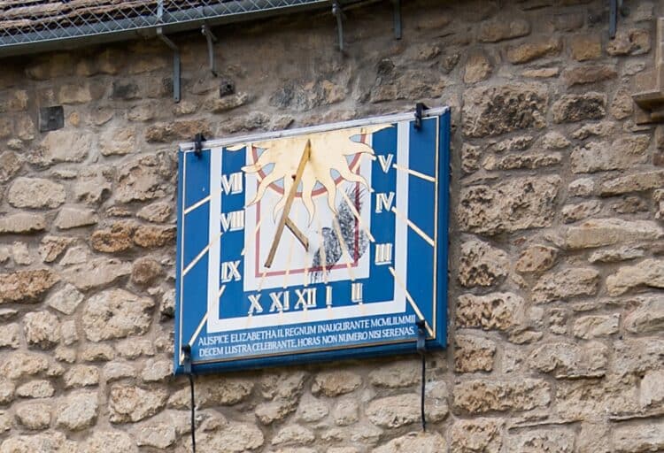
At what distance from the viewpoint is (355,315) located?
12828 mm

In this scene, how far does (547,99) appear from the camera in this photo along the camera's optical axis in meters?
13.0

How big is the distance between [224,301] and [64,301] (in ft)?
2.89

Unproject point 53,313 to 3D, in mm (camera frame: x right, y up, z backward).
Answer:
(-1165, -365, -13713)

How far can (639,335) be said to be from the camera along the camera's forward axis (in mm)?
12269

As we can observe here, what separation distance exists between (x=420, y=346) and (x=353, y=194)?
2.67 feet

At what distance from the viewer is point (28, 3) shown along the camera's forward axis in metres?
14.5

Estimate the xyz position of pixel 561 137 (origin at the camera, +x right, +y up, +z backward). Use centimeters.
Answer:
(90, 35, -1285)

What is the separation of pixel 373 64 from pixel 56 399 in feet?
6.25

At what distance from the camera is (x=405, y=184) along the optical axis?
42.7 ft

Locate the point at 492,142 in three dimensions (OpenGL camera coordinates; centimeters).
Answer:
(64, 33, -1301)

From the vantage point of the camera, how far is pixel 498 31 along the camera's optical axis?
43.5 feet

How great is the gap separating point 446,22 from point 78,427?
224cm

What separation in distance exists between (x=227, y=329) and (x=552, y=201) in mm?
1423

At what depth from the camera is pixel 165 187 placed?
1375 cm

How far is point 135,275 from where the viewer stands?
1358 centimetres

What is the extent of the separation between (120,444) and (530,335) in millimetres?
1821

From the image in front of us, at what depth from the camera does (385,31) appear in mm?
13550
